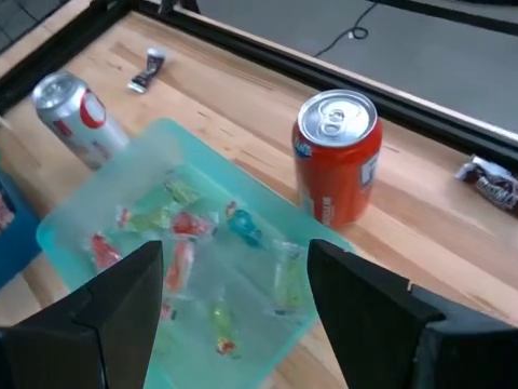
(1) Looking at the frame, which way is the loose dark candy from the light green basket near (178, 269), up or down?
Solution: Up
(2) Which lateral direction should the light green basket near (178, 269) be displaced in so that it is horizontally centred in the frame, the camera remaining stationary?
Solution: Right
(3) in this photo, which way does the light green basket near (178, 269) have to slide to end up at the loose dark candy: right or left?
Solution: Right
